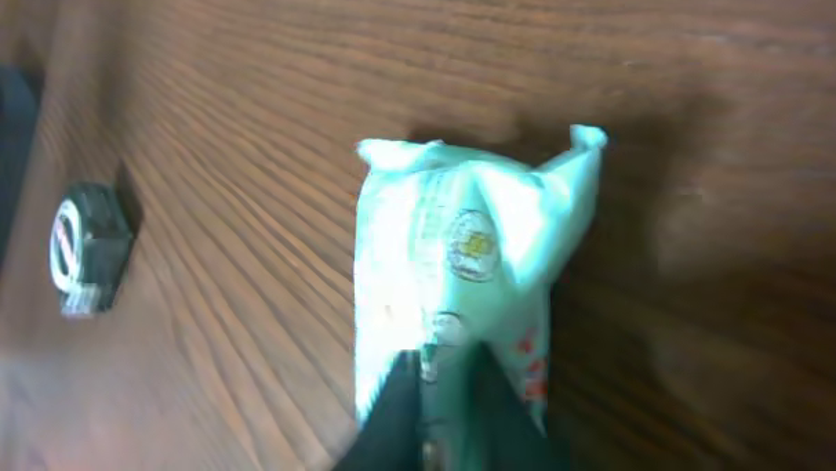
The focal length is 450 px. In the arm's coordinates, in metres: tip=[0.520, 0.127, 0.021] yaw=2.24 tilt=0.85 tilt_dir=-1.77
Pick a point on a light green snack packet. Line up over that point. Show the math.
Light green snack packet: pixel (465, 256)
Spot straight below the gripper: (497, 369)
Offset right in the image ≈ 0.012 m, after correcting for the viewing angle (in raw pixels, the point is left of the landing spot)
Offset up in the image ≈ 0.026 m
Image right, in the arm's axes = (cos(yaw), sin(yaw)) = (cos(2.24), sin(2.24)) = (-0.620, 0.784)
Image up, in the arm's axes = (-sin(yaw), cos(yaw)) = (-0.784, -0.620)
Move = offset right × image right + offset up × image up = 0.012 × (-0.620, 0.784) + 0.026 × (-0.784, -0.620) = (-0.028, -0.007) m
Goal = tip + move = (0.520, 0.127) + (-0.028, -0.007) = (0.492, 0.120) m
Distance to move = √((-0.028)² + (-0.007)²) = 0.029 m
Lined up already (within 0.02 m)? 0.029 ≥ 0.02, so no
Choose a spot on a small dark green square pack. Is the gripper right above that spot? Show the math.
Small dark green square pack: pixel (86, 243)
Spot straight below the gripper: (497, 369)
Offset right in the image ≈ -0.256 m
Offset up in the image ≈ 0.050 m
Image right, in the arm's axes = (cos(yaw), sin(yaw)) = (cos(2.24), sin(2.24)) = (-0.620, 0.784)
Image up, in the arm's axes = (-sin(yaw), cos(yaw)) = (-0.784, -0.620)
Move = offset right × image right + offset up × image up = -0.256 × (-0.620, 0.784) + 0.050 × (-0.784, -0.620) = (0.120, -0.232) m
Goal = tip + move = (0.520, 0.127) + (0.120, -0.232) = (0.640, -0.105) m
Distance to move = √(0.120² + (-0.232)²) = 0.261 m
Lined up (within 0.02 m)? 0.261 ≥ 0.02, so no
